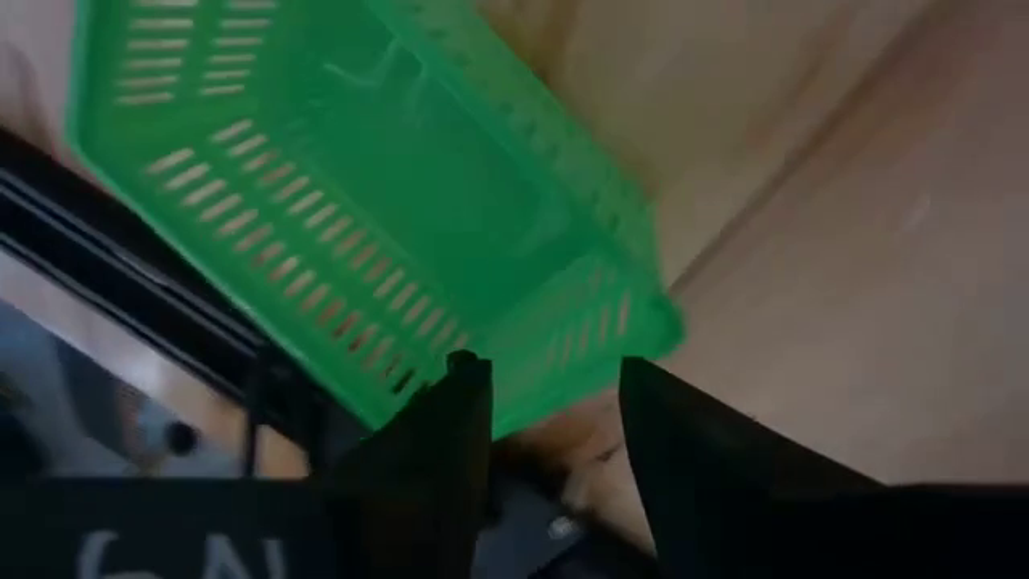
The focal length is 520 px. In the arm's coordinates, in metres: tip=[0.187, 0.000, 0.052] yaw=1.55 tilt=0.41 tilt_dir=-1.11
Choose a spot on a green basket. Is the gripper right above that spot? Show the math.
Green basket: pixel (330, 137)
Spot straight below the gripper: (627, 255)
Gap right in the image ≈ -0.100 m
Gap up in the image ≈ 0.030 m
Image right, in the arm's axes = (cos(yaw), sin(yaw)) = (cos(1.55), sin(1.55)) = (0.021, 1.000)
Image up, in the arm's axes = (-sin(yaw), cos(yaw)) = (-1.000, 0.021)
Move = gap right * image right + gap up * image up = -0.100 * (0.021, 1.000) + 0.030 * (-1.000, 0.021) = (-0.032, -0.099) m
Target = tip + move = (0.187, 0.000) + (-0.032, -0.099) = (0.155, -0.099) m
Distance to move = sqrt((-0.032)^2 + (-0.099)^2) = 0.104 m
Lined up (within 0.02 m)? 0.104 >= 0.02, so no
